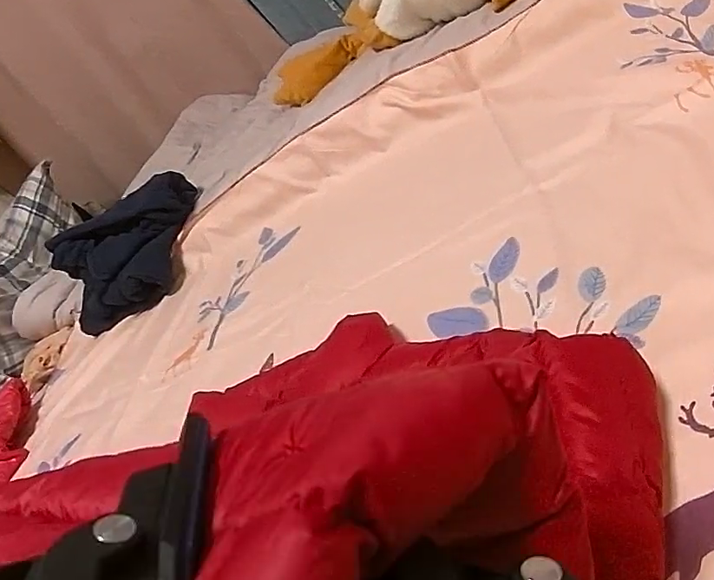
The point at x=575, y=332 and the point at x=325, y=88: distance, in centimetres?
74.5
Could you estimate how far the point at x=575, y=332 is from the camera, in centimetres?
28.7
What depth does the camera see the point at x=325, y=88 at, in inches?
35.6
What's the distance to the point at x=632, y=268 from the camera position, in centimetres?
29.0
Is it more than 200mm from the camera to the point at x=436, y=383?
no
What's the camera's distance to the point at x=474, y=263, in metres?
0.399
